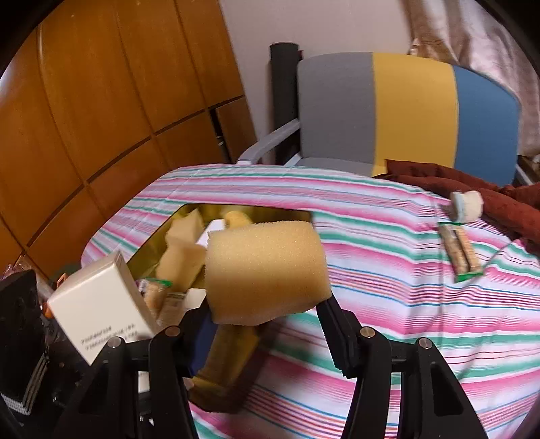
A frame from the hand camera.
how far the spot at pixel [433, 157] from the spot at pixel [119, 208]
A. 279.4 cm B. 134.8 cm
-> B. 134.8 cm
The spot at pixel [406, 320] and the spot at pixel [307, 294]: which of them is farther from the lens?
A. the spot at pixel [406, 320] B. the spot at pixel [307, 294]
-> A. the spot at pixel [406, 320]
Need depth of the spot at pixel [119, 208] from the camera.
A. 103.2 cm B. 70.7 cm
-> B. 70.7 cm
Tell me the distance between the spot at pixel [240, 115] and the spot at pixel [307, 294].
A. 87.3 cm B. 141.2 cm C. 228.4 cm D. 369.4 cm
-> B. 141.2 cm
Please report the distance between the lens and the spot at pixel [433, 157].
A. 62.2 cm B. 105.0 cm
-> A. 62.2 cm
